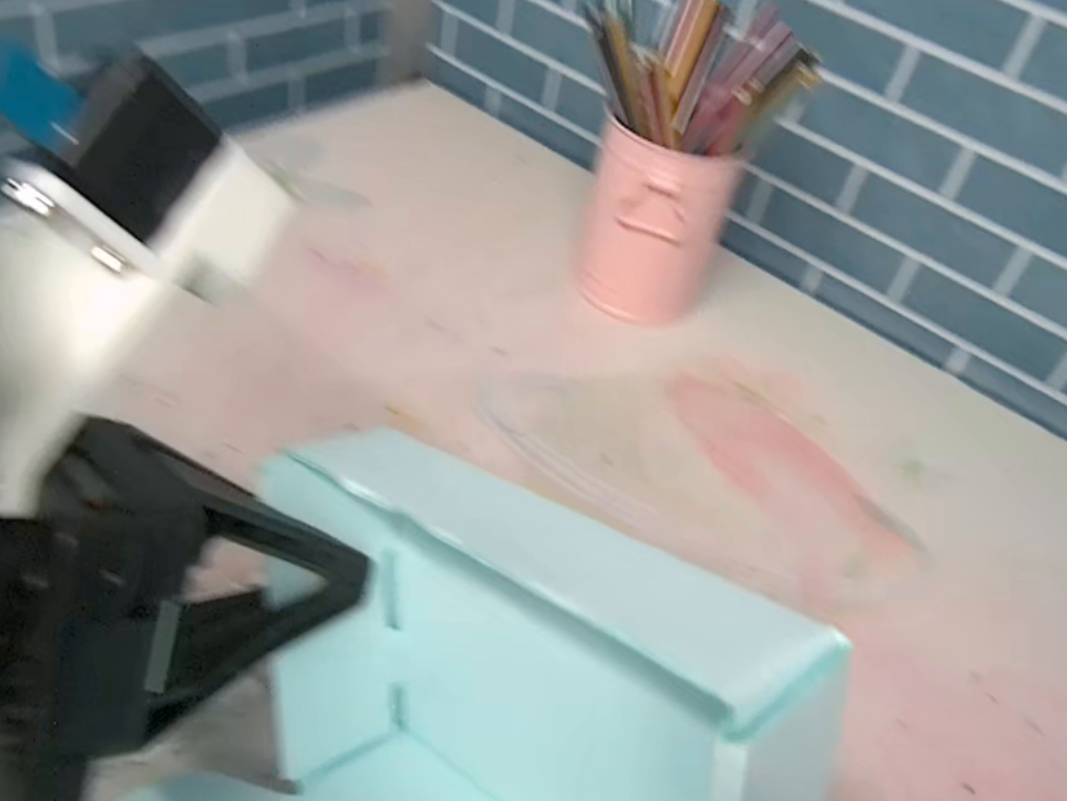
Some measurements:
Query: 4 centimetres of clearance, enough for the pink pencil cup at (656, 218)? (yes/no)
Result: no
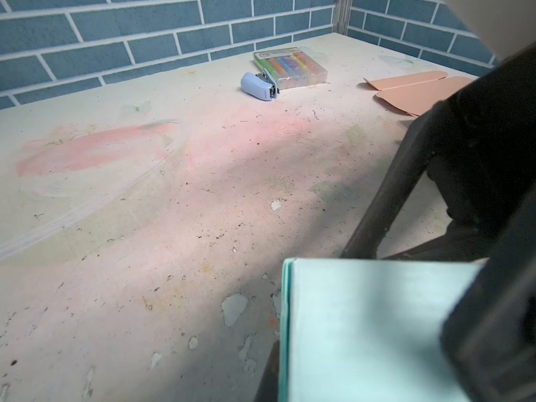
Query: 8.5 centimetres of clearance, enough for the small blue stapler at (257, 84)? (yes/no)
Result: yes
